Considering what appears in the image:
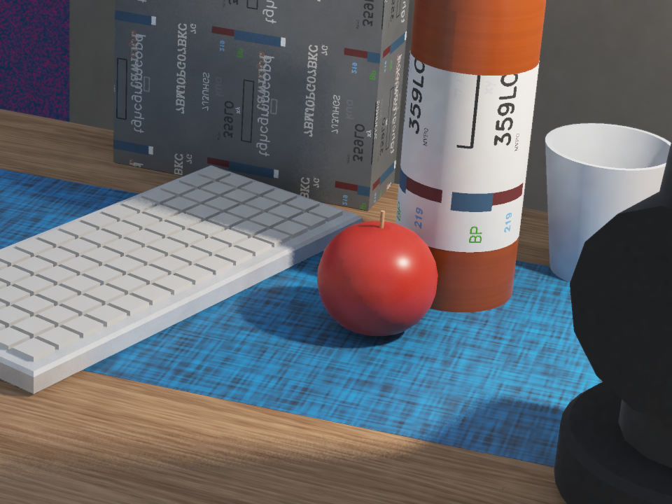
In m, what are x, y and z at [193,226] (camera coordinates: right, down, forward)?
(-0.090, -0.016, 1.092)

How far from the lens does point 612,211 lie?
41.51 inches

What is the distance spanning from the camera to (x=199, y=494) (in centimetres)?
83.6

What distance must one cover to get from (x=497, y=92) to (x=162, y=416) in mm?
268

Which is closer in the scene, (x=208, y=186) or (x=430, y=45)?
(x=430, y=45)

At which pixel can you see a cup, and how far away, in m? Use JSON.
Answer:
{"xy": [596, 186], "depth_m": 1.048}

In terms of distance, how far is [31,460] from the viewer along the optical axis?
0.855 metres

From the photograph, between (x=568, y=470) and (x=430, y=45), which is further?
(x=430, y=45)

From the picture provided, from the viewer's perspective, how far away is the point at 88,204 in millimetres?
1157

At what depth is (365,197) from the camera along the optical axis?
3.851ft

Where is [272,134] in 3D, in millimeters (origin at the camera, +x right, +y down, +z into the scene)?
(-43, -81, 1179)

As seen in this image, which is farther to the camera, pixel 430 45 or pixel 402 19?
pixel 402 19

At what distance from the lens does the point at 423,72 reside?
995 mm

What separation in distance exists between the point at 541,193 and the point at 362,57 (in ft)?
1.485

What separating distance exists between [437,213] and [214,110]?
0.235 metres

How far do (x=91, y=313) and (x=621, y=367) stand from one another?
12.62 inches

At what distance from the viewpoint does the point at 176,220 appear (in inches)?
43.27

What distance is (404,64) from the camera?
5.083 ft
